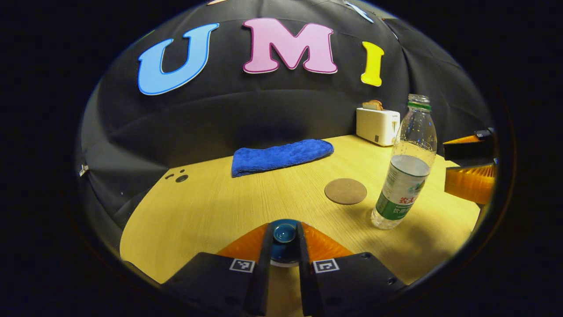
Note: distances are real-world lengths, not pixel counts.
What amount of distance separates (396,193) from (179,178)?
0.602 m

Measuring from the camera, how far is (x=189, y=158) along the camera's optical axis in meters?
0.483

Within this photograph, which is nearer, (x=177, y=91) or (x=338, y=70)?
(x=177, y=91)

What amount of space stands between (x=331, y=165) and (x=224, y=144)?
386mm

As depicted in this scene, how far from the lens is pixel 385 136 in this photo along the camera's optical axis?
1.433 feet

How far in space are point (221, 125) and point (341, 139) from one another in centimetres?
50.6

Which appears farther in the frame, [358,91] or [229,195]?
[358,91]

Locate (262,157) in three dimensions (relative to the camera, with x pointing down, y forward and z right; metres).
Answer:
(-0.012, 0.478, -0.067)

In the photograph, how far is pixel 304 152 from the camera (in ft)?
1.510

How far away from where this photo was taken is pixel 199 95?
1.169 ft

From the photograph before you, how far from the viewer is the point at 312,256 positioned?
7.6 centimetres

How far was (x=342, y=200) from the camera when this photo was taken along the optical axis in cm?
24.6

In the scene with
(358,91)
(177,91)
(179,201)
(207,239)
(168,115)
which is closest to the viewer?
(207,239)

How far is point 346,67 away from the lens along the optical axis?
1.358 ft

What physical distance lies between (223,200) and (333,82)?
59.6cm

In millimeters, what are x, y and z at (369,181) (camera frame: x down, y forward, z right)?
(57, 287, 213)

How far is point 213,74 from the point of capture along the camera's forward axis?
1.083ft

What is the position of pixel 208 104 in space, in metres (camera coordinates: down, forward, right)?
(-0.213, 0.388, -0.245)

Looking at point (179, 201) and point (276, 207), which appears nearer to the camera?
point (276, 207)

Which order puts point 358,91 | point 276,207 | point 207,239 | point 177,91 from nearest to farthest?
point 207,239 → point 276,207 → point 177,91 → point 358,91

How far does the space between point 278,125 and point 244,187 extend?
0.292 metres

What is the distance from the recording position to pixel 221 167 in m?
0.475

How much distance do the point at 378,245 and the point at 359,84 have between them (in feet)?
2.195
